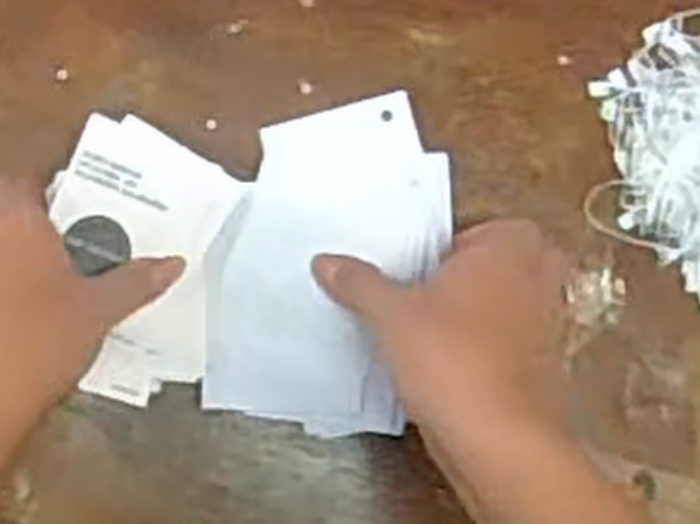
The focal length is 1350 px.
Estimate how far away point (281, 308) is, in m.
0.598
